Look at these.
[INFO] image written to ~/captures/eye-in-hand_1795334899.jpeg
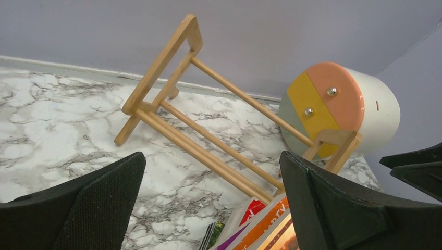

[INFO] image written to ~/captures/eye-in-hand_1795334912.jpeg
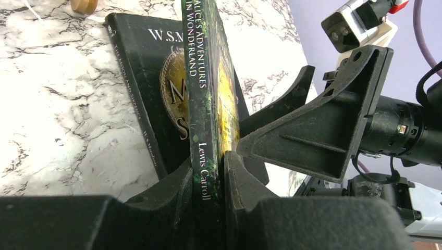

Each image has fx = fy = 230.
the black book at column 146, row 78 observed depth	19.7 cm.
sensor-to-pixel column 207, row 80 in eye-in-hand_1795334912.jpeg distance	11.5 cm.
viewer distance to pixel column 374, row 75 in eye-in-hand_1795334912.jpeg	15.5 cm.
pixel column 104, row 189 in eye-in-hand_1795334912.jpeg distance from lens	17.0 cm.
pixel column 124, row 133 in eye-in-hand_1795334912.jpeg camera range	19.0 cm.
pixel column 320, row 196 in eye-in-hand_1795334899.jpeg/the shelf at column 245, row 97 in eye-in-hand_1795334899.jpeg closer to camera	Pixel column 320, row 196 in eye-in-hand_1795334899.jpeg.
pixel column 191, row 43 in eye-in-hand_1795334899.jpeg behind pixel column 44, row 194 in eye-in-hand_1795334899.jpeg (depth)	36.5 cm.
